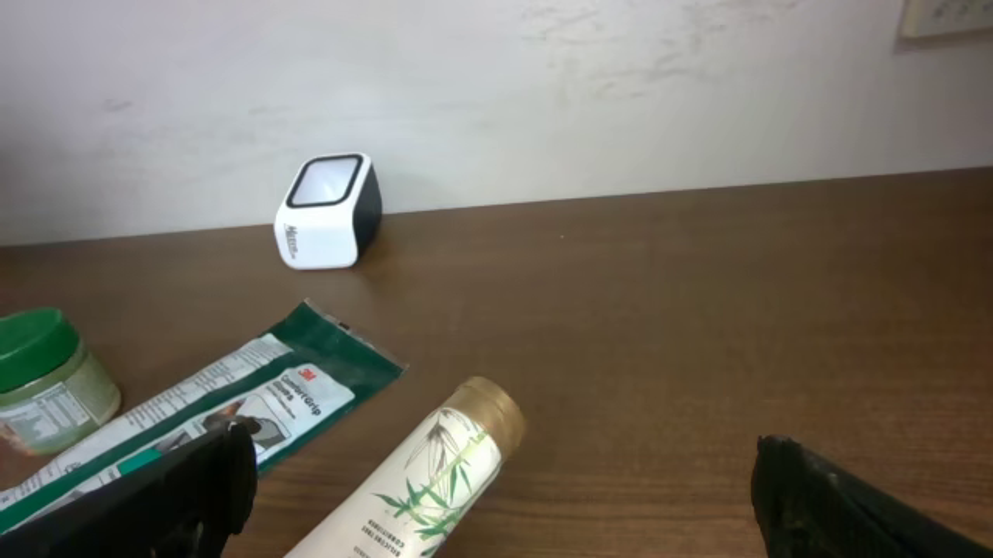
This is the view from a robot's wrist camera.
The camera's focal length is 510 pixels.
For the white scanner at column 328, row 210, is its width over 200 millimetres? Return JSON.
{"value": false}
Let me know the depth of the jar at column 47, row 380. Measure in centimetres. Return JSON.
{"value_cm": 33}
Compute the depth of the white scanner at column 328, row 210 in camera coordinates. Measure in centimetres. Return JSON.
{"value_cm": 52}
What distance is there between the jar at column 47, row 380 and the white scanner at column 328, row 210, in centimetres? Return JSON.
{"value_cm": 26}
